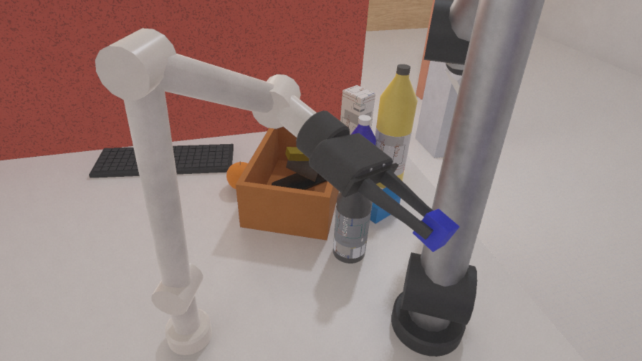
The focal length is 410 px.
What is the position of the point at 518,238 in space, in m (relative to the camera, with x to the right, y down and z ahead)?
(0.903, 0.264, 1.882)

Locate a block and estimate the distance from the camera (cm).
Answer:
(439, 229), 45.7 cm

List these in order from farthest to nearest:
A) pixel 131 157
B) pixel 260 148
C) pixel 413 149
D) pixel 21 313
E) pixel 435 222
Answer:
pixel 413 149
pixel 131 157
pixel 260 148
pixel 21 313
pixel 435 222

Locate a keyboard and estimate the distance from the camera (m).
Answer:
(183, 157), 1.124 m

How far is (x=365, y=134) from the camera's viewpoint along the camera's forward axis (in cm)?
98.4

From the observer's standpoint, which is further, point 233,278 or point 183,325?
point 233,278

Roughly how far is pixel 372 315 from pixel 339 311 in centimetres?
5.9

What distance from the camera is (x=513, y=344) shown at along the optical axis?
0.71 metres

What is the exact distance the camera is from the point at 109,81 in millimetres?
404

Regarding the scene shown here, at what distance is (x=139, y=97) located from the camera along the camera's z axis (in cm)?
40.9

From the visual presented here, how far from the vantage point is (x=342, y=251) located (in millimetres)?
838

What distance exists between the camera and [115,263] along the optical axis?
32.61 inches

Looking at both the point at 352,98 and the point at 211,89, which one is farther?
the point at 352,98

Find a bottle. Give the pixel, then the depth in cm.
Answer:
(351,227), 79.4 cm

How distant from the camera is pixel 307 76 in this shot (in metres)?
1.43

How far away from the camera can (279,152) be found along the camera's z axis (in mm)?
1142

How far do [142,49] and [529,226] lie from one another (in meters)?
1.97

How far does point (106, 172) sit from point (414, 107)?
2.587 ft

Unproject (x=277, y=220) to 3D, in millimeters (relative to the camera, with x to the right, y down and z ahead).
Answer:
(-95, 87, 897)

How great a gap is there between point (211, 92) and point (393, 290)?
52.8 centimetres
